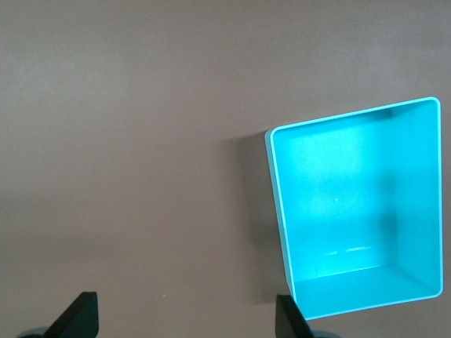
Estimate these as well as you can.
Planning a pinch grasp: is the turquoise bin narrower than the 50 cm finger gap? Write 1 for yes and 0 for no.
1
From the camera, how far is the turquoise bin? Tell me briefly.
54.8 cm.
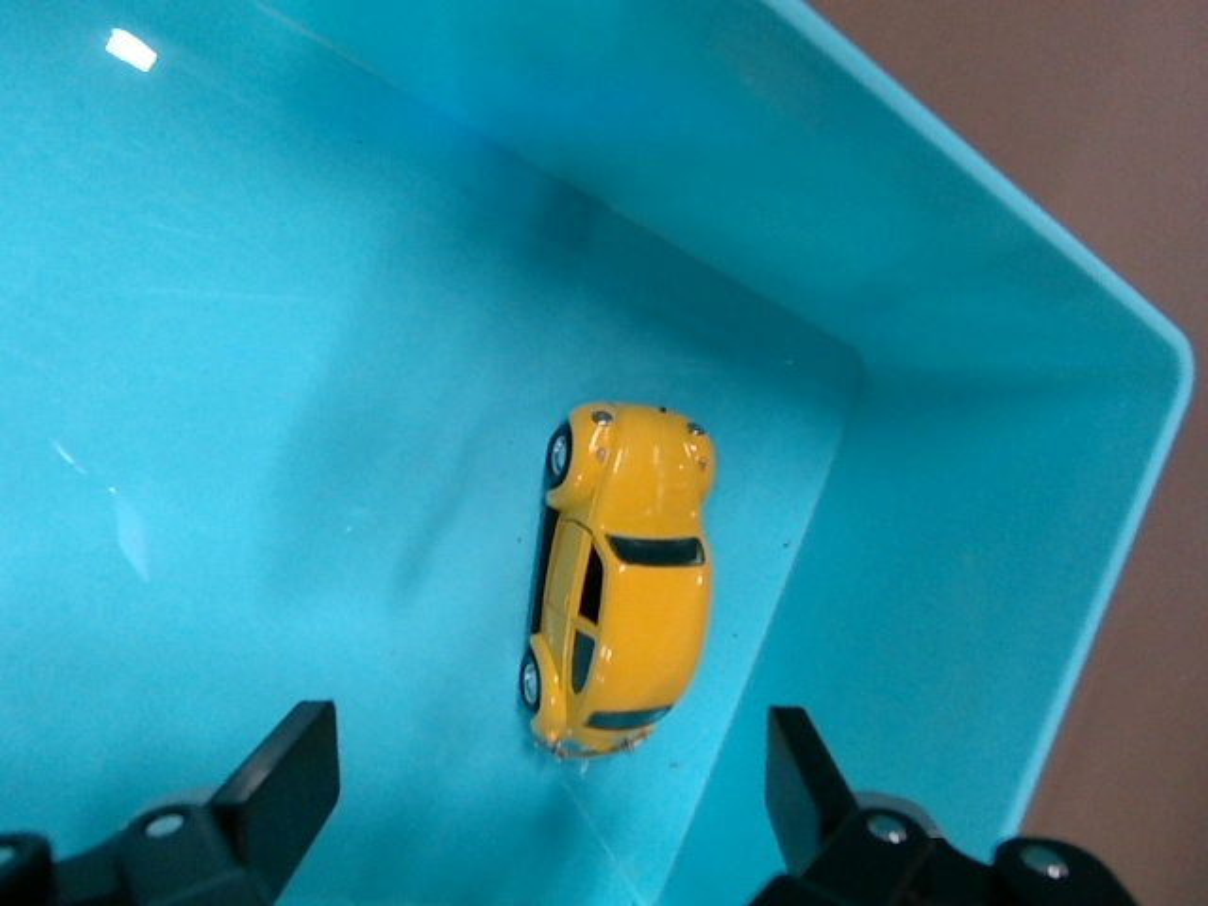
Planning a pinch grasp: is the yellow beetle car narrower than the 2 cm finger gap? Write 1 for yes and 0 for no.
0
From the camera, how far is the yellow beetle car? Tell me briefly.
19.6 cm.
